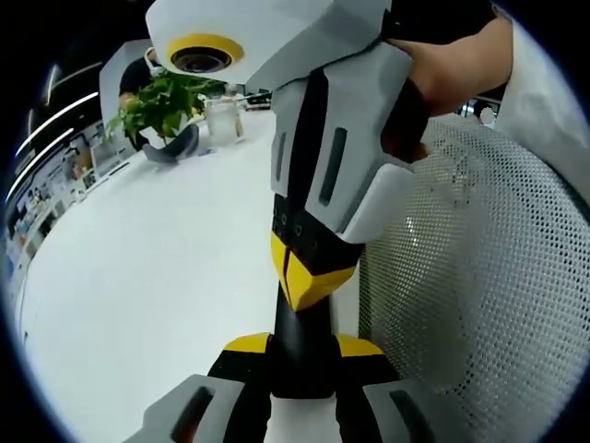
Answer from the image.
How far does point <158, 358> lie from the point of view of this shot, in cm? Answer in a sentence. From where the picture was taken, point <158, 358> is about 9.7 centimeters away.
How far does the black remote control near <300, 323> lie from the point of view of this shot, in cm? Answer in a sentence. From where the picture was taken, the black remote control near <300, 323> is about 10.8 centimeters away.
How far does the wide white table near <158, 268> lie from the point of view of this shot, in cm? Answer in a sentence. From where the picture was taken, the wide white table near <158, 268> is about 16.5 centimeters away.
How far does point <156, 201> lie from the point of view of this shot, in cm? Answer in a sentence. From where the picture was taken, point <156, 201> is about 26.8 centimeters away.
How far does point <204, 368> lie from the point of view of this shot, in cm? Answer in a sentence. From where the picture was taken, point <204, 368> is about 10.1 centimeters away.
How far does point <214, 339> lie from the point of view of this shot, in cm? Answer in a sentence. From where the picture was taken, point <214, 339> is about 11.9 centimeters away.
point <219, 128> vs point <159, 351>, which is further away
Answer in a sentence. Between point <219, 128> and point <159, 351>, the one lying at greater depth is point <219, 128>.
